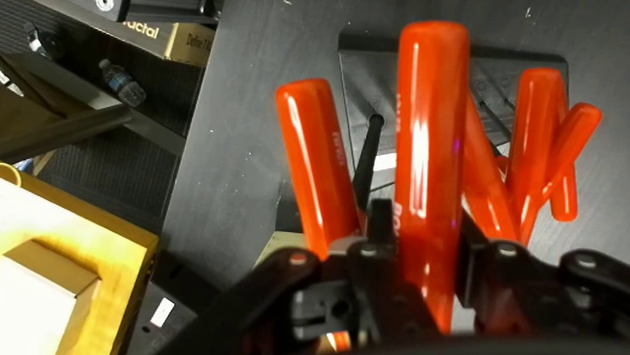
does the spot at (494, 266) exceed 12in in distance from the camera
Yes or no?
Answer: no
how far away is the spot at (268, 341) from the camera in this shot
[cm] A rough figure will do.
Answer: about 11cm
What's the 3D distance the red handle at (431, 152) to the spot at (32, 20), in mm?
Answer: about 1507mm
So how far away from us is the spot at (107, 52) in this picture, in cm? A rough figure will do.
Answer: about 132cm
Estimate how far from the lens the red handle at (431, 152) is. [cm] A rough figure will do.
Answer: about 13cm
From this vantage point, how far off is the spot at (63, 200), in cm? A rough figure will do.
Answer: about 52cm
